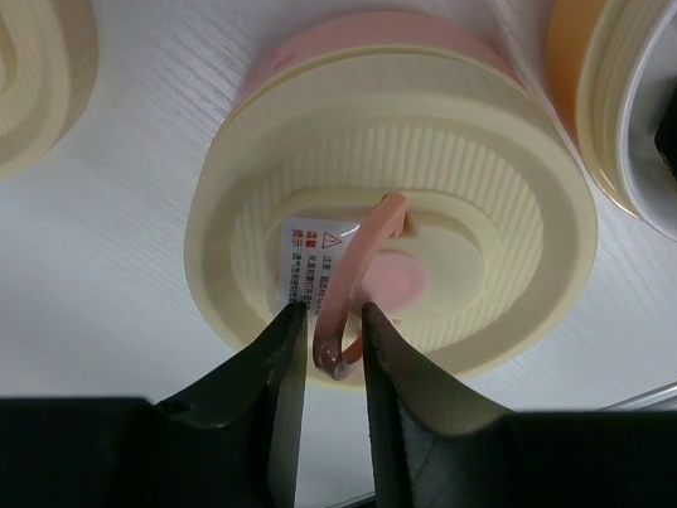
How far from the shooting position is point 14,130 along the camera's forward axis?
170 mm

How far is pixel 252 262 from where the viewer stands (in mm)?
140

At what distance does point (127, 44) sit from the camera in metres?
0.161

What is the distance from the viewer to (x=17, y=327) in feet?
0.864

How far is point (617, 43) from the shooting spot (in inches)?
4.51

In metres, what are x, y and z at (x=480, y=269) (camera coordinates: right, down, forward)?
(0.041, 0.004, 0.142)

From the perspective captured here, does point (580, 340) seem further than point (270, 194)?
Yes

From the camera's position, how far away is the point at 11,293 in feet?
0.804

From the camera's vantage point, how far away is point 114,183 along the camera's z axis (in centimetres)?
19.9

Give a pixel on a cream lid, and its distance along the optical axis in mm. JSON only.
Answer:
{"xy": [448, 168], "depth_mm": 122}

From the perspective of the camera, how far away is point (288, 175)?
12.2 centimetres

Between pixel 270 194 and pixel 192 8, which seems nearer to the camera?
pixel 270 194

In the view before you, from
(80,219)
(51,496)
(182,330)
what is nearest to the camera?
(51,496)

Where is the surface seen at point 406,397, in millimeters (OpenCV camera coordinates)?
(11, 22, 77)

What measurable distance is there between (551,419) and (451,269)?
111 millimetres

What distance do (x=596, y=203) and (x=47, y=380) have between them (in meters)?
0.317

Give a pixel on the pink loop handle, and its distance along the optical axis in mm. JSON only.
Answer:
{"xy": [357, 269], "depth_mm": 129}

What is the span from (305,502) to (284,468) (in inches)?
14.73
